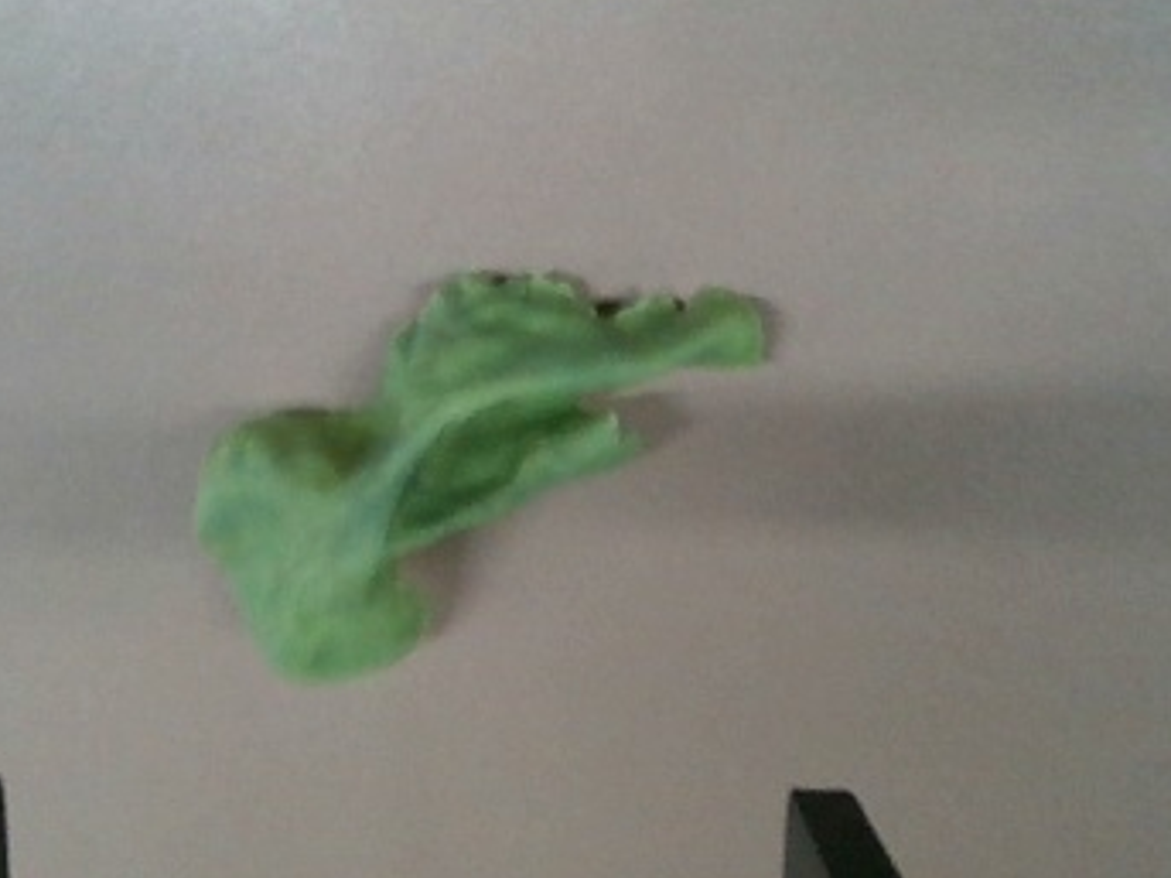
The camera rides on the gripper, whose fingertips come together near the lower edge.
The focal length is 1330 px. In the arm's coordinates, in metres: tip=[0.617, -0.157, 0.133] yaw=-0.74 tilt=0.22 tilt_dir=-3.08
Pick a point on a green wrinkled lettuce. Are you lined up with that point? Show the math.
Green wrinkled lettuce: at (455, 459)
Where the gripper would land: (517, 515)
Error right in the picture ≈ -0.011 m
Error up in the picture ≈ 0.013 m
Picture right, in the arm's axes = (cos(yaw), sin(yaw)) = (cos(-0.74), sin(-0.74)) = (0.738, -0.674)
Picture up, in the arm's axes = (-sin(yaw), cos(yaw)) = (0.674, 0.738)
Move = error right × picture right + error up × picture up = -0.011 × (0.738, -0.674) + 0.013 × (0.674, 0.738) = (0.001, 0.017) m
Goal = tip + move = (0.617, -0.157) + (0.001, 0.017) = (0.618, -0.140) m
Distance to move = √(0.001² + 0.017²) = 0.017 m
Lined up (within 0.02 m)? 0.017 < 0.02, so yes
